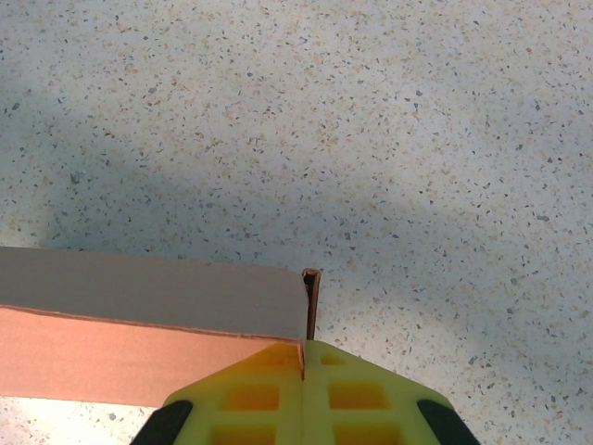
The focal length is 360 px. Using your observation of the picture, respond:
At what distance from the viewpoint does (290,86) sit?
0.765 ft

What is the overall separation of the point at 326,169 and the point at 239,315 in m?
0.15

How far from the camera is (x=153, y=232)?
0.698 feet

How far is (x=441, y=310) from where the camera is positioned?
207 millimetres

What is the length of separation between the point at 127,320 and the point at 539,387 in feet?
0.72

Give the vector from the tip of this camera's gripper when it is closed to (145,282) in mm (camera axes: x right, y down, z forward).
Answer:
(-44, -19, 7)

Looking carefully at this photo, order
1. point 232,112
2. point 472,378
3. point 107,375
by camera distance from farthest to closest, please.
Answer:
point 232,112
point 472,378
point 107,375

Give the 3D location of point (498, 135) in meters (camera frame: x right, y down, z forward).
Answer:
(0.128, -0.058, 0.229)

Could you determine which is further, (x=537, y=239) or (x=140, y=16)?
(x=140, y=16)

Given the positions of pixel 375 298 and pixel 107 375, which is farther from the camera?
pixel 375 298

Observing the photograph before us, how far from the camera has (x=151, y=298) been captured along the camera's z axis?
0.09m

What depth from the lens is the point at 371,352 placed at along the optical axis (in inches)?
7.94

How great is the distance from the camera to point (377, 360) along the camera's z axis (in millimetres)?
201

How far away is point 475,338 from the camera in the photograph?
0.20 metres

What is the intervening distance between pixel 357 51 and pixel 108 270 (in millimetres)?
208

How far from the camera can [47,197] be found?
0.22m

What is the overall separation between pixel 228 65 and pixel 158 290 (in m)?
0.19

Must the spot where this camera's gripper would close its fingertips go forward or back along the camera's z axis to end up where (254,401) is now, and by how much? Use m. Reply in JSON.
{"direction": "back", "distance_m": 0.021}

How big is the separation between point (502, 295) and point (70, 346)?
0.698 feet

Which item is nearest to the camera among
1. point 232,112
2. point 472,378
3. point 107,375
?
point 107,375

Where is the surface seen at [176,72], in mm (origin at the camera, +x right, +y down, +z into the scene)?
(-79, -99, 234)

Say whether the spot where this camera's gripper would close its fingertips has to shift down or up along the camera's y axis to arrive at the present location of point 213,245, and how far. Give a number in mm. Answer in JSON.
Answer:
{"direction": "up", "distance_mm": 24}

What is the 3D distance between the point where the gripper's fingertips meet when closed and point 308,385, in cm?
2.5

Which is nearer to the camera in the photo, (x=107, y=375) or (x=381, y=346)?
(x=107, y=375)

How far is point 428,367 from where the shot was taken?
20.1 cm

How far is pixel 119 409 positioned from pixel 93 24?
0.24 m

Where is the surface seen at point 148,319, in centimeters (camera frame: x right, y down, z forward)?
(-3.3, 2.1, 8.1)
